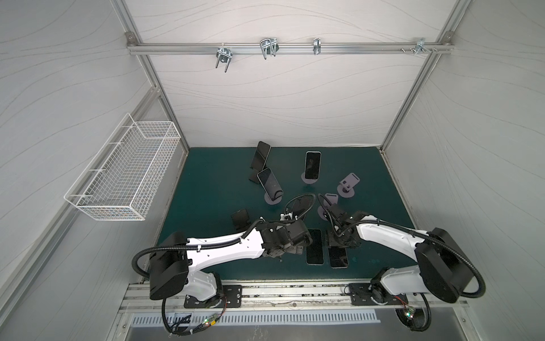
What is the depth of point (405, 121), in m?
1.094
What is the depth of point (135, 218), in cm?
60.4
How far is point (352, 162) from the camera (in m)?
1.196
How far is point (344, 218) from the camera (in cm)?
71.3
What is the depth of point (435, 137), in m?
0.882
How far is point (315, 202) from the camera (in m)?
0.614
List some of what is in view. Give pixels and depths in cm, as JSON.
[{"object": "pink-edged phone", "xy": [297, 205], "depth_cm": 99.0}, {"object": "purple stand front", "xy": [346, 189], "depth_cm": 99.6}, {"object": "phone on back-centre purple stand", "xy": [266, 176], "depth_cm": 94.9}, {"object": "teal-edged phone", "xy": [314, 256], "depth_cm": 87.3}, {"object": "phone on back-right purple stand", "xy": [312, 166], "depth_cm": 102.4}, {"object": "slotted cable duct", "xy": [366, 315], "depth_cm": 72.2}]
